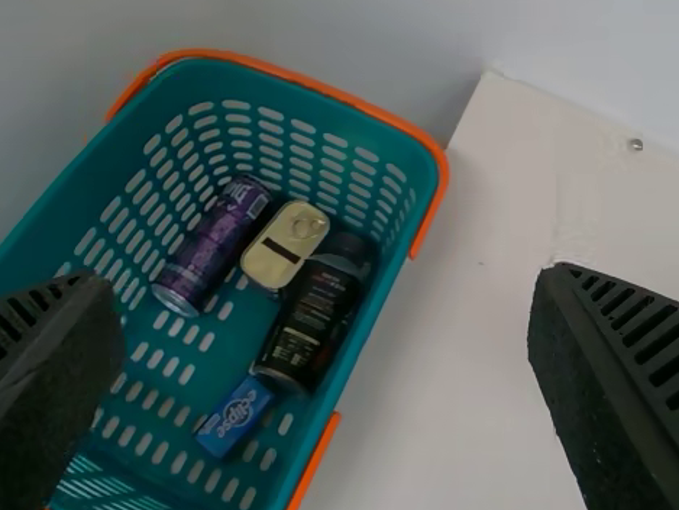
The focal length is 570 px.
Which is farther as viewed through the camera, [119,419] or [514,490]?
[119,419]

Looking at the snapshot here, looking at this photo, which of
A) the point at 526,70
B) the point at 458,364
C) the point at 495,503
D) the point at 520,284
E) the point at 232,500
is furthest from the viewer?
the point at 526,70

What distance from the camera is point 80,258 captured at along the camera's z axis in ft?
1.56

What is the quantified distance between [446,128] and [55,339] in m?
0.64

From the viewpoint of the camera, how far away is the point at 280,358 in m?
0.52

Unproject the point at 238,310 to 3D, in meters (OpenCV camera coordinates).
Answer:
(-0.106, 0.058, 0.603)

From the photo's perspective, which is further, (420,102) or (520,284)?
(420,102)

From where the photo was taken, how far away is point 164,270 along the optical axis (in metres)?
0.56

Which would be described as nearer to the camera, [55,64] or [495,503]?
[495,503]

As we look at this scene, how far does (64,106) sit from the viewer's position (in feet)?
1.84

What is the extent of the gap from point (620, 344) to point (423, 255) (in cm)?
40.3

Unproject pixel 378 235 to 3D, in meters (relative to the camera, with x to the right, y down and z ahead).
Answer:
(0.042, -0.021, 0.605)

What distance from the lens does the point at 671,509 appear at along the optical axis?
0.06 metres

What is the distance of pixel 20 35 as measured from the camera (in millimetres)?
480

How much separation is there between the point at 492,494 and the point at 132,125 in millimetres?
401

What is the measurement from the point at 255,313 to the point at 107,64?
0.30 m

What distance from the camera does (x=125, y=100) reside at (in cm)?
46.0

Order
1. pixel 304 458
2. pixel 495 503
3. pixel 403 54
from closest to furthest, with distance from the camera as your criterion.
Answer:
pixel 304 458 < pixel 495 503 < pixel 403 54

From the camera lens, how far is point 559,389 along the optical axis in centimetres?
10.0

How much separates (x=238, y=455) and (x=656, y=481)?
1.704 ft

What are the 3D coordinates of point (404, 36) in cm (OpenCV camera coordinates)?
(7.1, -23.6, 60.1)

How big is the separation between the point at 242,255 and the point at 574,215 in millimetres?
324

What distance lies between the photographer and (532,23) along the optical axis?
517 mm
